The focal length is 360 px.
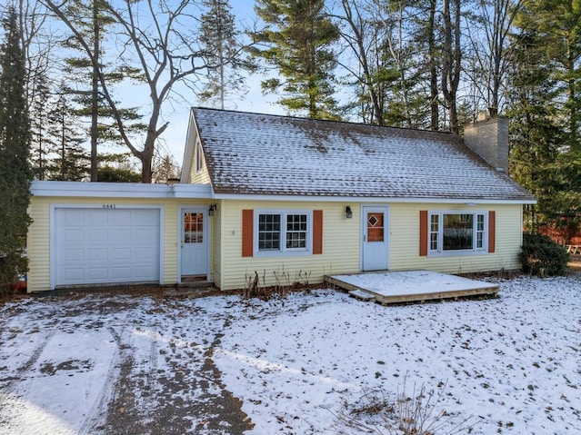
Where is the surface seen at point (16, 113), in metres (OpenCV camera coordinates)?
(-6.47, -2.47, 8.56)

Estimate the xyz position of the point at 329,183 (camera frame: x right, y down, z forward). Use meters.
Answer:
(1.13, -0.97, 10.47)

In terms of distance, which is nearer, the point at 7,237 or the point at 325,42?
the point at 7,237

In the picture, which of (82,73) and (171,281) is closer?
(171,281)

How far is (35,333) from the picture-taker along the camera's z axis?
6.03m

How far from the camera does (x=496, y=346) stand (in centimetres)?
584

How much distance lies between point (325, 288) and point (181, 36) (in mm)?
14599

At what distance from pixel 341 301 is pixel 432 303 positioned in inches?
83.8

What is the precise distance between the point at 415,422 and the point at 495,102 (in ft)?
63.5

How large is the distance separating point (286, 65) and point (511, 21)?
11.8 metres

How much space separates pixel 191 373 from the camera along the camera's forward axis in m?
4.75

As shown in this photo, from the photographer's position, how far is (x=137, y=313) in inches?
289

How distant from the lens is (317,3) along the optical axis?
68.0ft

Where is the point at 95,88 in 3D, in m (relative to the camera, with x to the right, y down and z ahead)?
(-9.58, -6.33, 17.74)

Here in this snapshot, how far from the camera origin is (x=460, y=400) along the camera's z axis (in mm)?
4182

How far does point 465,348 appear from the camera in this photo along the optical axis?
573 centimetres

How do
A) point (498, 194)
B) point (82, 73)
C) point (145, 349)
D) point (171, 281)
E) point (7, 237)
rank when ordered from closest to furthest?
point (145, 349), point (7, 237), point (171, 281), point (498, 194), point (82, 73)

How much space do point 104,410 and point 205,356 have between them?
164 centimetres

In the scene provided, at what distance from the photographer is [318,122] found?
13.6 metres

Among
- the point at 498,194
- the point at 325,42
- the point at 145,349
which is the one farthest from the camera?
the point at 325,42

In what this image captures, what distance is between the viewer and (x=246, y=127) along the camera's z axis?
12.0 meters

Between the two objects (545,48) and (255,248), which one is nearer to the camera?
(255,248)

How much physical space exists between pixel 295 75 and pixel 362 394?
1979cm
